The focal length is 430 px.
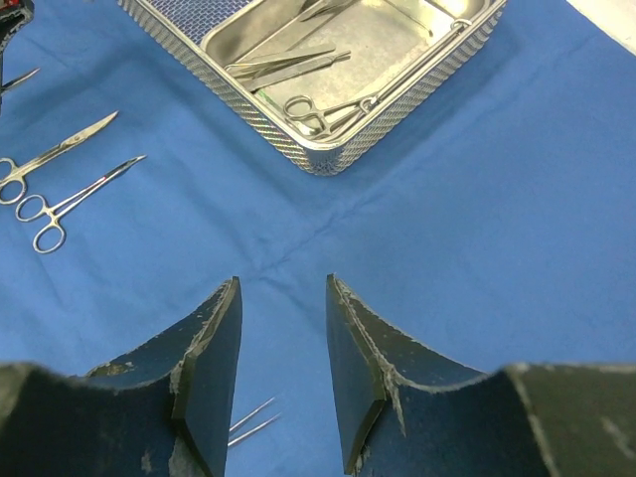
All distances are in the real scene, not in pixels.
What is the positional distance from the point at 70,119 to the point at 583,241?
0.477m

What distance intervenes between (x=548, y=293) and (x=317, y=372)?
0.191 metres

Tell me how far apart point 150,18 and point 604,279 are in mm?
450

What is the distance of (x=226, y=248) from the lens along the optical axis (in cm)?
35.6

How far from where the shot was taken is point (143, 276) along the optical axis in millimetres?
347

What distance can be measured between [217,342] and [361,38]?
41.7cm

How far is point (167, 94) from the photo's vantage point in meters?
0.413

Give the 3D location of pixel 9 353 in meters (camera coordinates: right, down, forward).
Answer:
(-0.247, 0.092, 0.323)

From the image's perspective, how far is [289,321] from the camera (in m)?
0.336

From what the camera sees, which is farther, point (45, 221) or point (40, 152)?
point (40, 152)

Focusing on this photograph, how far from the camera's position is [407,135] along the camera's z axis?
0.399m

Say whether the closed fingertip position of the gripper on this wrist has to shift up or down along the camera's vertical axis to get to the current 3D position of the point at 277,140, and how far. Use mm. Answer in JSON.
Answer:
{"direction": "up", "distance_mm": 100}

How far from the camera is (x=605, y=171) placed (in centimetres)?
38.9

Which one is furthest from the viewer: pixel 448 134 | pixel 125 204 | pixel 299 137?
pixel 448 134

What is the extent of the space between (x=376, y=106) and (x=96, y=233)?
25.7 centimetres

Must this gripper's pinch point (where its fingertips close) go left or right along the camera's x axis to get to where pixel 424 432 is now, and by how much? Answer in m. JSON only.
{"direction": "right", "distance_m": 0.025}

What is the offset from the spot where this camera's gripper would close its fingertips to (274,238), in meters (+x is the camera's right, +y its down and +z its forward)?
(-0.025, -0.018, 0.212)

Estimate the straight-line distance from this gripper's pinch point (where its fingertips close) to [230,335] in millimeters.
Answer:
38

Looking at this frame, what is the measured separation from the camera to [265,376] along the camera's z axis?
321mm

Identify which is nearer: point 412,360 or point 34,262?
point 412,360

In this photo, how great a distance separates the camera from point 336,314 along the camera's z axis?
11.8 cm

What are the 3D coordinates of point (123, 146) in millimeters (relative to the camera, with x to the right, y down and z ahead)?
(-184, -87, 393)

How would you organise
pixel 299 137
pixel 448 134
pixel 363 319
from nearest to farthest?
pixel 363 319, pixel 299 137, pixel 448 134

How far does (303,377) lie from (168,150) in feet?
0.774

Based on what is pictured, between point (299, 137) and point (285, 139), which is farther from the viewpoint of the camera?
point (285, 139)

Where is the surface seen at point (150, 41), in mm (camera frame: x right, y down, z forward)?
(-176, -207, 438)

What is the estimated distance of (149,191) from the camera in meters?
0.376
